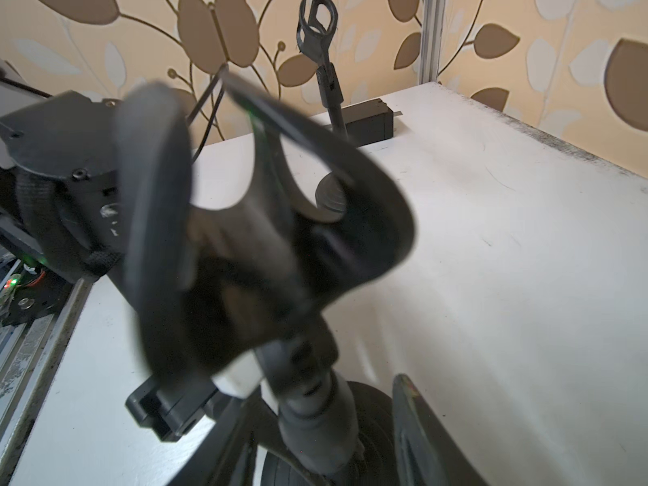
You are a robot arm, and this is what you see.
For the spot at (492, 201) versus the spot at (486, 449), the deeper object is the spot at (492, 201).
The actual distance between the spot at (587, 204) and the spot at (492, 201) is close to 0.100 metres.
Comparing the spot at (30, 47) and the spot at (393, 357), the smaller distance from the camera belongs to the spot at (393, 357).
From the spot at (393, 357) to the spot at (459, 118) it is 0.464 metres.
